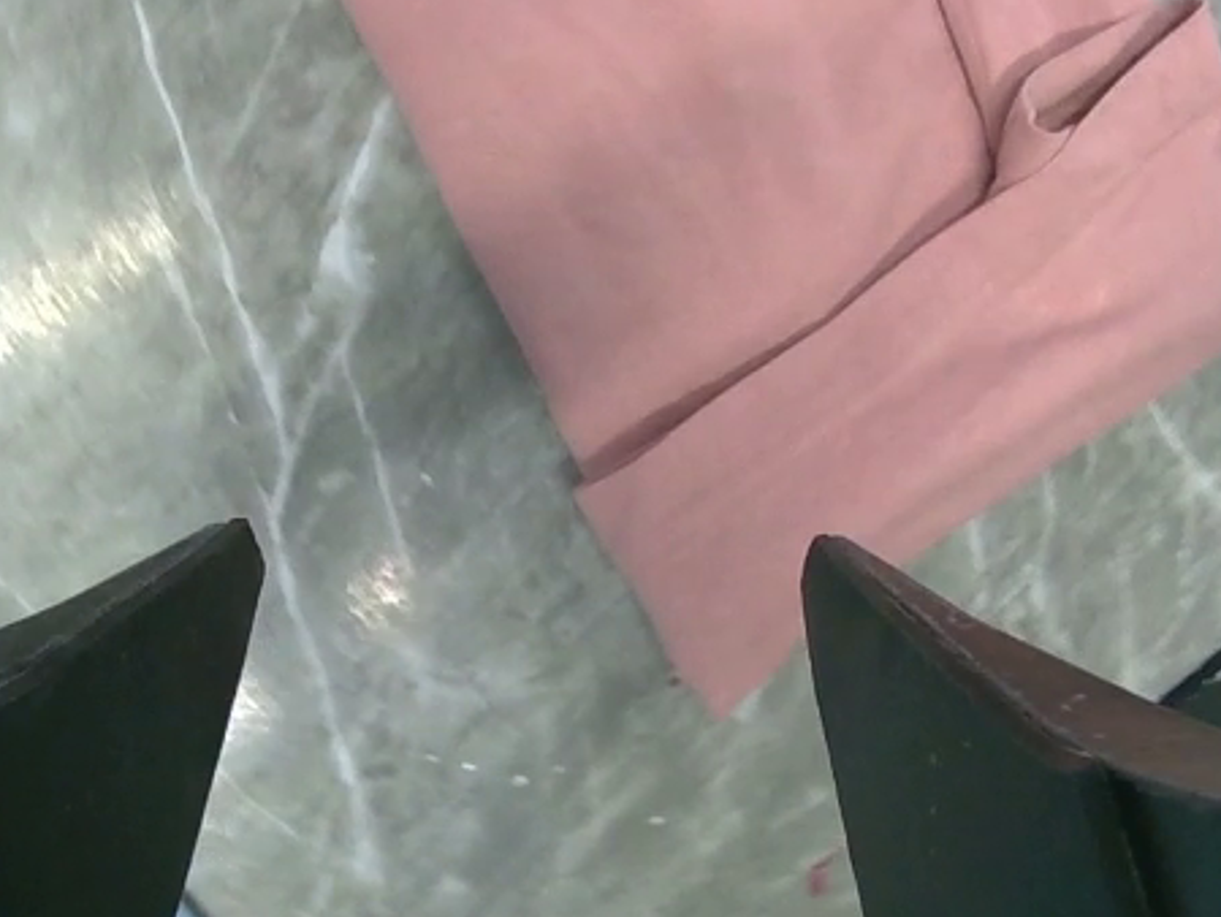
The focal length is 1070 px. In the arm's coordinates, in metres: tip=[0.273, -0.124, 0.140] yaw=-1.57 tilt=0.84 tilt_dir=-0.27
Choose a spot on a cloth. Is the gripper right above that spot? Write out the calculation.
Cloth: pixel (839, 166)
Spot straight below the gripper: (406, 459)
Error right in the picture: about 0.118 m
Error up in the picture: about 0.079 m
Picture right, in the arm's axes = (cos(yaw), sin(yaw)) = (cos(-1.57), sin(-1.57)) = (0.001, -1.000)
Picture up, in the arm's axes = (-sin(yaw), cos(yaw)) = (1.000, 0.001)
Move = error right * picture right + error up * picture up = 0.118 * (0.001, -1.000) + 0.079 * (1.000, 0.001) = (0.079, -0.118) m
Target = tip + move = (0.273, -0.124) + (0.079, -0.118) = (0.352, -0.242) m
Length of the move = sqrt(0.079^2 + (-0.118)^2) = 0.142 m
Lined up (within 0.02 m)? 0.142 >= 0.02, so no
